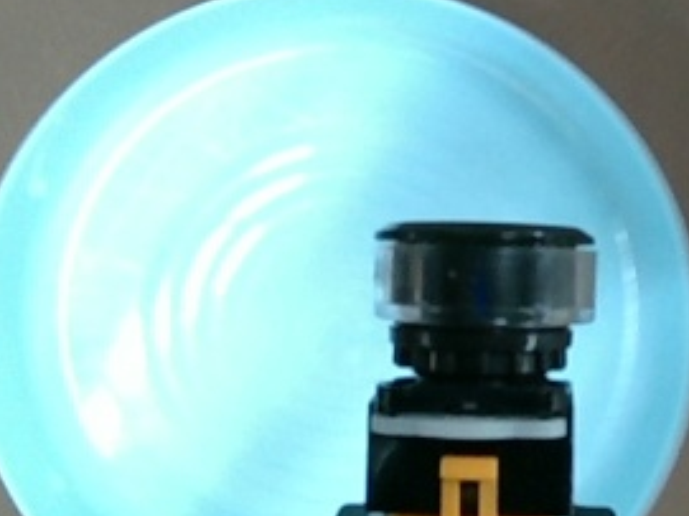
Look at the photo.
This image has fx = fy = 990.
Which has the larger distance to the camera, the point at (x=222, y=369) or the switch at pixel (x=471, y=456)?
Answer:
The point at (x=222, y=369).
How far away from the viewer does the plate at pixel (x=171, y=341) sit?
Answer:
10.8 in.
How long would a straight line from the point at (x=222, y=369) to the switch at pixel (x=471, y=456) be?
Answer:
5.7 in.
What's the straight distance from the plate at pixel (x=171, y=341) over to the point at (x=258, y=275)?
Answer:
1.1 in.
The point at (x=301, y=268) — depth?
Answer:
10.6 in.
